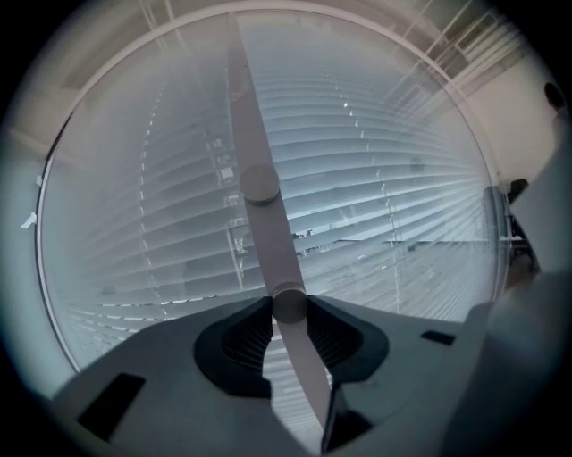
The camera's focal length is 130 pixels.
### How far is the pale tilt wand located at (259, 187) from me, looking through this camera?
Roughly 9.6 cm from the viewpoint.

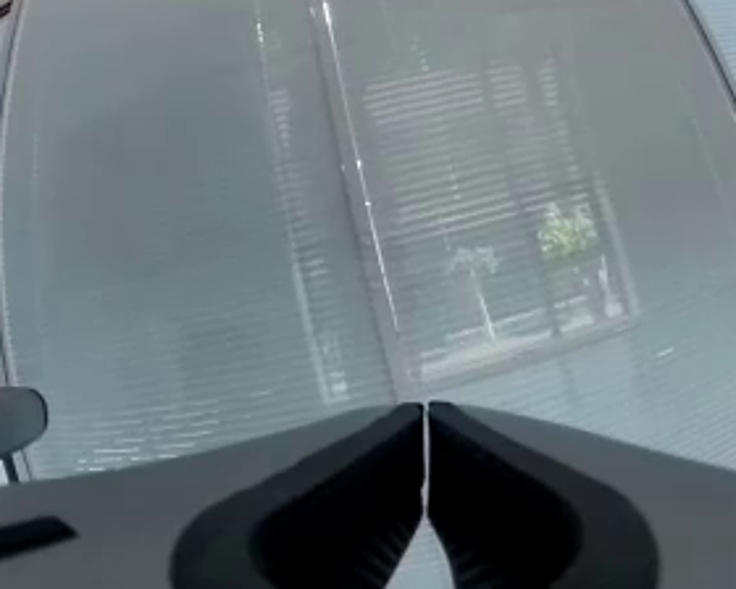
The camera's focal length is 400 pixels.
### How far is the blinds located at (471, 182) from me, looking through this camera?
Roughly 87.8 cm from the viewpoint.

